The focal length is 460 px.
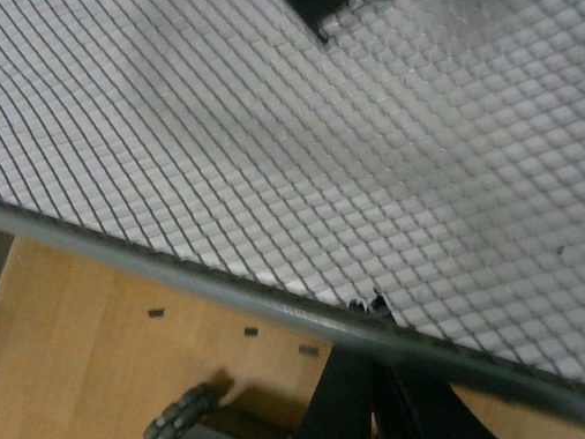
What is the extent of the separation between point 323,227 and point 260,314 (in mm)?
24

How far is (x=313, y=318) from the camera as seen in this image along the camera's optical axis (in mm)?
79

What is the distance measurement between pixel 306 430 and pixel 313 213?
1.71 inches

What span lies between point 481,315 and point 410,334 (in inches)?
0.54

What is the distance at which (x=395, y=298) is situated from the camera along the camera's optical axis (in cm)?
8.3

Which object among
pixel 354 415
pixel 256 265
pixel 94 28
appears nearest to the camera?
pixel 354 415

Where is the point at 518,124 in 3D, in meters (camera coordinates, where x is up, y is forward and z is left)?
(0.021, 0.098, -0.050)

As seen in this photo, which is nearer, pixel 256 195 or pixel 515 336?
pixel 515 336

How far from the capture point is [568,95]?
9.7cm

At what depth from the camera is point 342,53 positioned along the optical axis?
11.0 centimetres

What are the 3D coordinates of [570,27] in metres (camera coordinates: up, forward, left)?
(0.044, 0.102, -0.064)

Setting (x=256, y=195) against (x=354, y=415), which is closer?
(x=354, y=415)

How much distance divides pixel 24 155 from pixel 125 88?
3.1cm

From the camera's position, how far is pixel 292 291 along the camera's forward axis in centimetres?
8.6

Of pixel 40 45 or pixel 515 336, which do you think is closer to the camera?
pixel 515 336

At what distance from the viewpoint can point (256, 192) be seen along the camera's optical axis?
10.1 centimetres

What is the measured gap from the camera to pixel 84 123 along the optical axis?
0.399 ft

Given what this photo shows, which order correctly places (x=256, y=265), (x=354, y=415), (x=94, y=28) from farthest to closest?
(x=94, y=28)
(x=256, y=265)
(x=354, y=415)

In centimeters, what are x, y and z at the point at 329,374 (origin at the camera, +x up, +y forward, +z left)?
(-2.5, 7.5, -0.6)

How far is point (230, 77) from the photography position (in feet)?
0.378

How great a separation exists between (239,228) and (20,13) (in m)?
0.109

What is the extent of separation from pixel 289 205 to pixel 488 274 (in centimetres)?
4.2

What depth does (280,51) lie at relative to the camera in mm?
114
